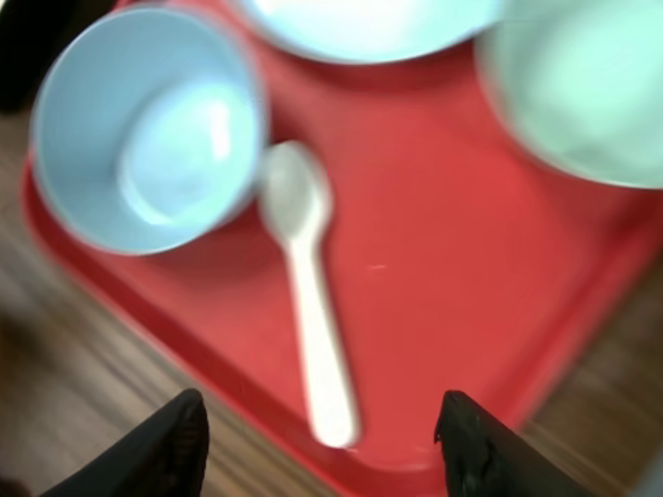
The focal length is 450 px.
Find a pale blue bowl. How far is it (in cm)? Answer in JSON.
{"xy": [151, 111], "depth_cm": 25.9}
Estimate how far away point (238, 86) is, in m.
0.241
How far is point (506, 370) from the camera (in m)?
0.222
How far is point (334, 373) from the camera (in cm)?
22.8
